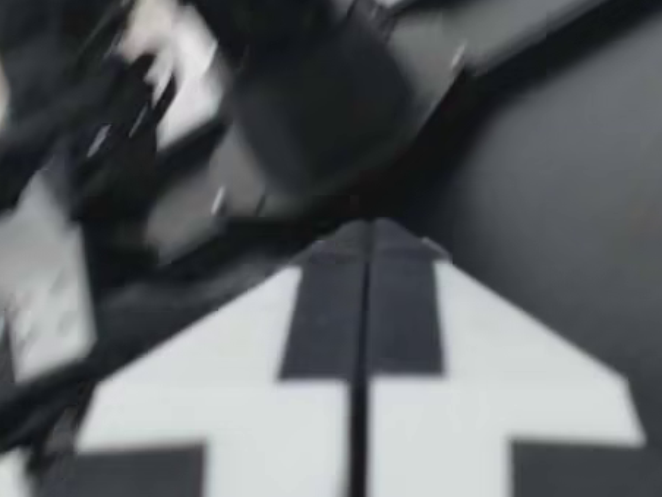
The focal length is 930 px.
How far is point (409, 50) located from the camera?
59.8 cm

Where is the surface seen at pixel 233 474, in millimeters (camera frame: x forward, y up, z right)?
(66, -16, -7)

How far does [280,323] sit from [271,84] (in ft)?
1.476

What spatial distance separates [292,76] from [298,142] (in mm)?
40

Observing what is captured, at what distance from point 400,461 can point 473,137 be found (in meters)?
0.539

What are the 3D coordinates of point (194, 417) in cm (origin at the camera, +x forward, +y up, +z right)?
(7.3, -1.3, -1.1)

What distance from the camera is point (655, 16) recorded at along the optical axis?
0.589 meters

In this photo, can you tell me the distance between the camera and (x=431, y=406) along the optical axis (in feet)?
0.239

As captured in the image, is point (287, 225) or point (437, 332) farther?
point (287, 225)

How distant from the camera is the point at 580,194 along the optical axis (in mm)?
502

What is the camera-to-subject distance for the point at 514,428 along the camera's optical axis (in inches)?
2.76

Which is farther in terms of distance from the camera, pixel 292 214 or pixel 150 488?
pixel 292 214

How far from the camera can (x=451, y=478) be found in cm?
6.5

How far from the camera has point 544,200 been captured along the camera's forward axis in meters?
0.513

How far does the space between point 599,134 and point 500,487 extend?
0.493m

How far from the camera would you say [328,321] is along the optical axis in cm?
8.7

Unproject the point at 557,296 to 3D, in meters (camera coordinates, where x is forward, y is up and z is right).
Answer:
(0.453, -0.024, 0.110)

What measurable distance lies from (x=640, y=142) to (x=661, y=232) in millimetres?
76

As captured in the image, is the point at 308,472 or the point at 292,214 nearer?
the point at 308,472

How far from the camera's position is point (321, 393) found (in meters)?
0.075

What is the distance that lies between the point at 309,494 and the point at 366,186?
0.492 meters
